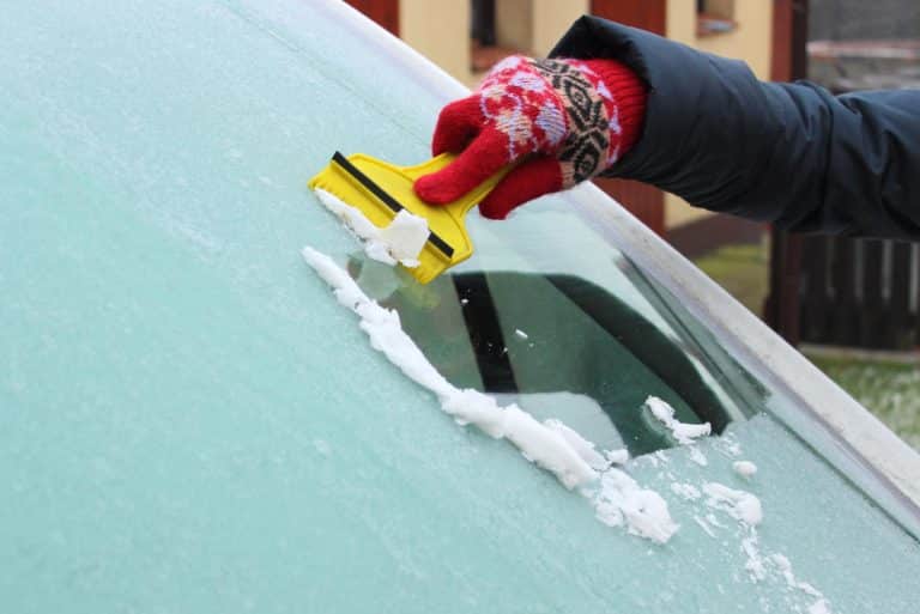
From this vantage point, how far off is the knitted glove, in cm? Answer in JSON.
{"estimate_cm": 156}

Which is closer to where the photo was taken from, the spot at (209,278) or the spot at (537,233)? Answer in JSON.
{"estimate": "spot at (209,278)"}

how about the yellow ice scraper at (400,195), is it farther than 90 cm from the camera
Answer in JSON.
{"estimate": true}

Estimate how far from the lens the spot at (464,154) is. [cm] Answer in JSON.
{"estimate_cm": 153}

